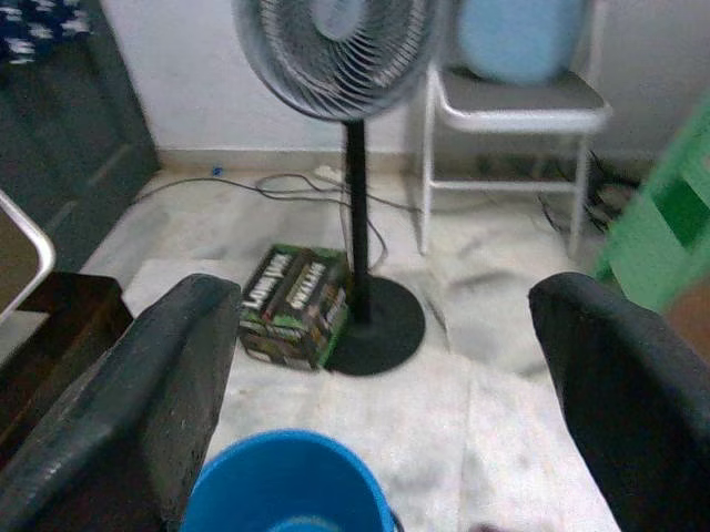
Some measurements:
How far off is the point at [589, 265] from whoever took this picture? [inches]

I'd estimate 43.2 in.

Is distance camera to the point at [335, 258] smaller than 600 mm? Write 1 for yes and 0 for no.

0

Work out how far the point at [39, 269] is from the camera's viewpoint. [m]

0.448 m from the camera.

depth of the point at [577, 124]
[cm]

93.3 cm or so.

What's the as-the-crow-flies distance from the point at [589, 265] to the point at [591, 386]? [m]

I'd say 1.149 m.

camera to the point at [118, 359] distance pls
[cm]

The depth is 6.3 cm.

